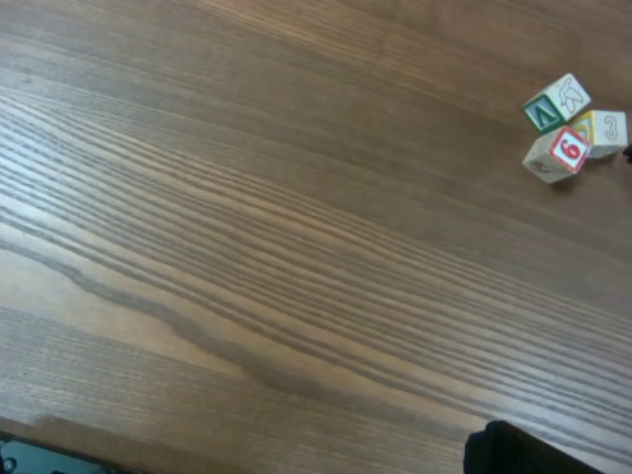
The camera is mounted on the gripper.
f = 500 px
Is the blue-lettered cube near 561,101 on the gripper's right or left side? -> right
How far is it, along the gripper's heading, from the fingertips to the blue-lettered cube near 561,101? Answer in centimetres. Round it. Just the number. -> 34
